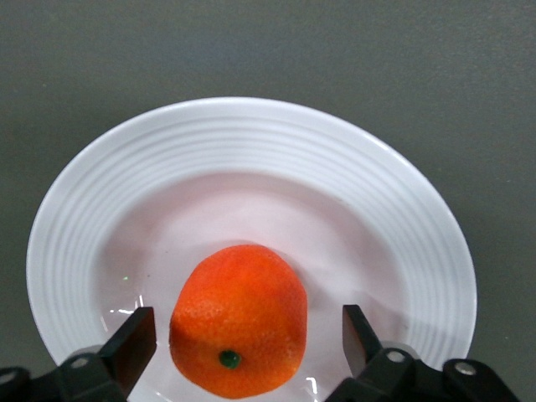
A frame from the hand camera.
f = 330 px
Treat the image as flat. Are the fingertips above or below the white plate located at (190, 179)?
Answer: Below
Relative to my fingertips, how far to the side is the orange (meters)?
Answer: 0.002m to the left
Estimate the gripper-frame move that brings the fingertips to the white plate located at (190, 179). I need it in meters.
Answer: 0.026m to the left, then 0.075m up, then 0.011m back
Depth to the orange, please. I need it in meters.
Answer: Around 0.128m
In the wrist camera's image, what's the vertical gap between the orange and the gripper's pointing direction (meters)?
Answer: 0.018m up
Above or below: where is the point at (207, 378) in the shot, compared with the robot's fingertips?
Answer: Below
